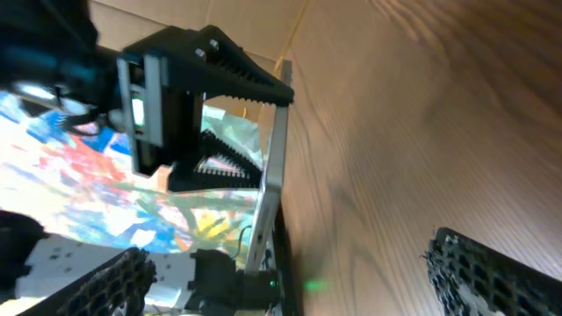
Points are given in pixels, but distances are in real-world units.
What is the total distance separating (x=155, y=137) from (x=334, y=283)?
299 mm

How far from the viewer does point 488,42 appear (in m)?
0.240

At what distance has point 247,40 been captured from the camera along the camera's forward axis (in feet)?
2.448

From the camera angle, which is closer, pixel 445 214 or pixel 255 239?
pixel 255 239

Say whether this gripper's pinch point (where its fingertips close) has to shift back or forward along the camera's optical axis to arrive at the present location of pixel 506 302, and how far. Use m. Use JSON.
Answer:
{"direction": "back", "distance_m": 0.031}

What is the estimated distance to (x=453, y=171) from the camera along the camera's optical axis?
0.245 m

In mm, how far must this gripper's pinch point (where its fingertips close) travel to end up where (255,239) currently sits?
65

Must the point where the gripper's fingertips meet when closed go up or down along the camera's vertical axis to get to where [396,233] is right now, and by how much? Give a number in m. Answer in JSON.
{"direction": "down", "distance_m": 0.043}

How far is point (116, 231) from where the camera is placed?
1.196 meters

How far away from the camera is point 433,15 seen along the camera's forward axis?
30.4 cm

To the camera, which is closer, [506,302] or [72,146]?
[506,302]

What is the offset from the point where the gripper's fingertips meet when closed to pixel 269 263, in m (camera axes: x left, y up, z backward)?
(0.016, -0.157, -0.414)

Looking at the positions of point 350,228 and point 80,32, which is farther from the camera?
point 350,228

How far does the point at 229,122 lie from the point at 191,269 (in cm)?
57.9

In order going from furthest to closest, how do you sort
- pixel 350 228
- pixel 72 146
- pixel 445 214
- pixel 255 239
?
pixel 72 146 → pixel 350 228 → pixel 445 214 → pixel 255 239

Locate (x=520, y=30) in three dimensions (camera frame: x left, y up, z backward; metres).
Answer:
(-0.187, 0.098, -0.218)

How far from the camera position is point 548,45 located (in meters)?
0.199

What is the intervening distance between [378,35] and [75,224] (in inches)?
50.97

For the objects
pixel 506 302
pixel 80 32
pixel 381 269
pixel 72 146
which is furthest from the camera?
pixel 72 146

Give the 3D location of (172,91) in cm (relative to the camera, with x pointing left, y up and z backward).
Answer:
(6.6, 4.1, -17.8)

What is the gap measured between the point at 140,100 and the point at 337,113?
333mm

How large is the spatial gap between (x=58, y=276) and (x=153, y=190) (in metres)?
0.784

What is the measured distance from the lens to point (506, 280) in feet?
0.212

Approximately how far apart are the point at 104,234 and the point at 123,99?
1273mm

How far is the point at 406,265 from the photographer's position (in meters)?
0.271

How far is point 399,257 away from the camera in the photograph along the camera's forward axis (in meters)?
0.280

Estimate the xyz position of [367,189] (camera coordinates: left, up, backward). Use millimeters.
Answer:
(-108, -40, -346)
